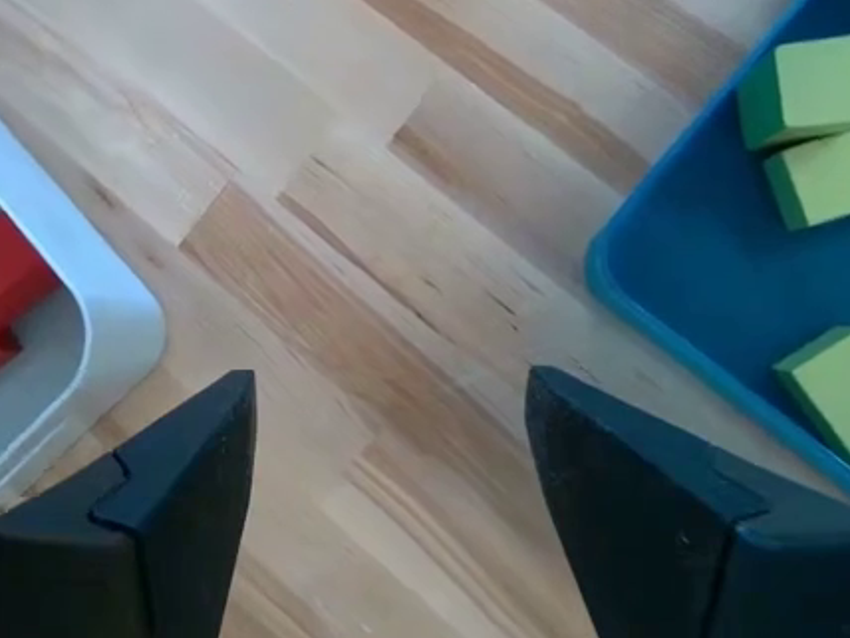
Say someone nudges the small yellow-green cube seen at (809, 90) straight toward the middle of the picture. Would it slide left or right? Format: JSON Answer: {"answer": "left"}
Would tapping the small yellow-green cube seen at (809, 90) from the left move it closer to the middle of the image? Format: JSON Answer: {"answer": "no"}
If objects in the photo were listed from top to bottom, which of the small yellow-green cube seen at (809, 90) or the yellow-green block seen at (839, 378) would come earlier? Format: JSON Answer: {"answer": "the small yellow-green cube"}
